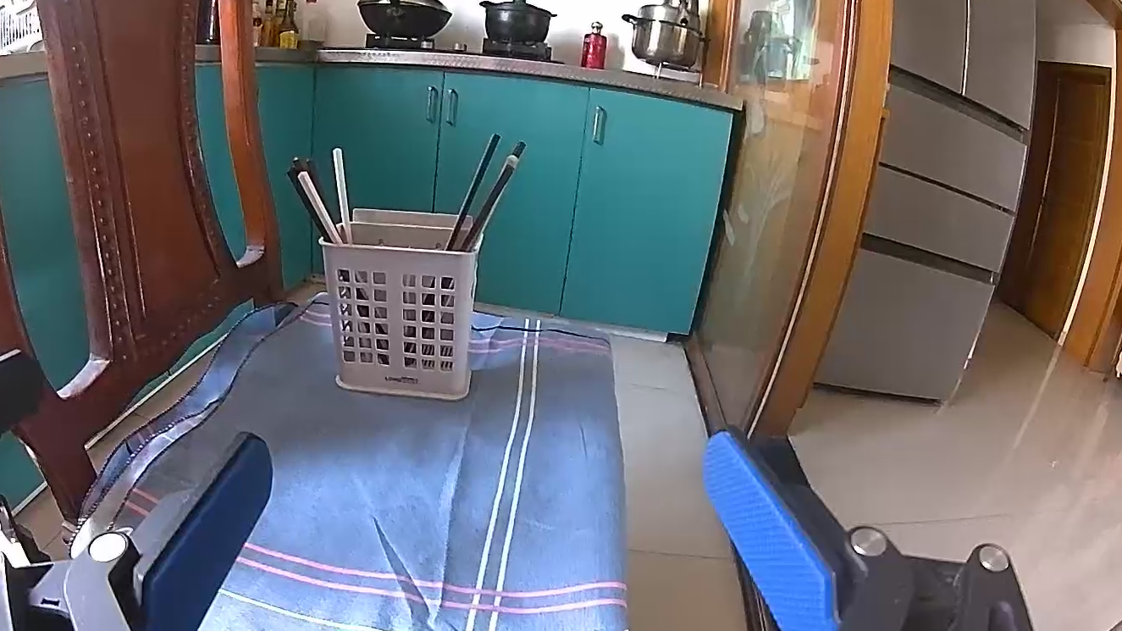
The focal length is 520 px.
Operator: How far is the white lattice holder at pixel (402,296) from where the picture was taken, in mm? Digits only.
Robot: 469
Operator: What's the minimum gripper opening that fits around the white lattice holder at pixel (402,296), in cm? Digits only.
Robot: 13.5
